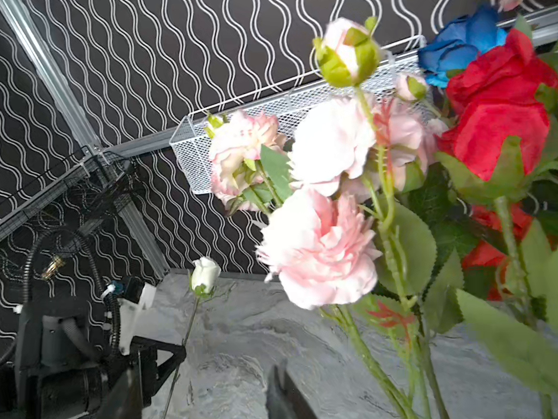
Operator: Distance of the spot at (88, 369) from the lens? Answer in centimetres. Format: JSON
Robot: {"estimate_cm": 32.9}
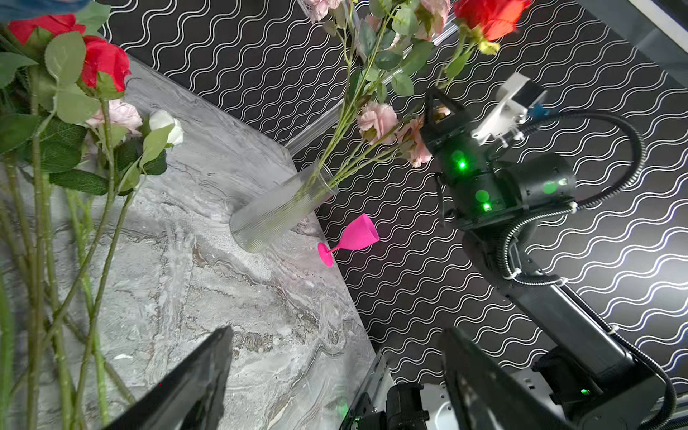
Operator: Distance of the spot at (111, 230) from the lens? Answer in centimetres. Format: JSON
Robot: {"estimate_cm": 27.8}
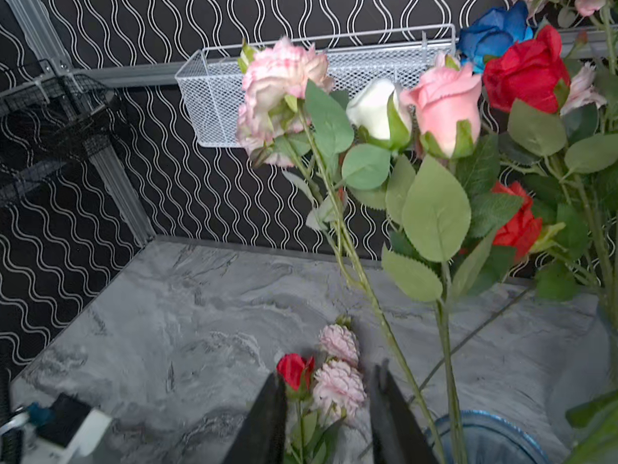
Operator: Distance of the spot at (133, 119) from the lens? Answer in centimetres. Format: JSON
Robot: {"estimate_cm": 75.2}
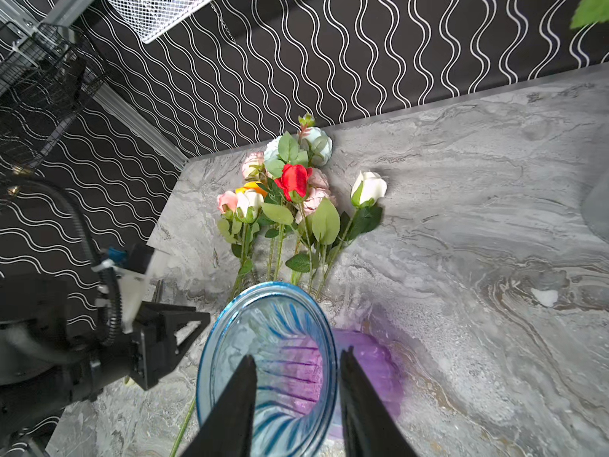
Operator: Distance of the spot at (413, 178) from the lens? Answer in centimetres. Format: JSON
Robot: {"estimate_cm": 41.7}
